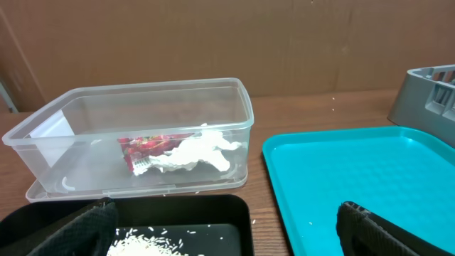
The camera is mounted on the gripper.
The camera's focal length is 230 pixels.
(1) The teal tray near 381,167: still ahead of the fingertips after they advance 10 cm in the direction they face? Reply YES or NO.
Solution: YES
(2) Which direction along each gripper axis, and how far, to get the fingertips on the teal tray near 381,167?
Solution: The gripper should go 23.9 cm right, 14.0 cm down and 22.4 cm forward.
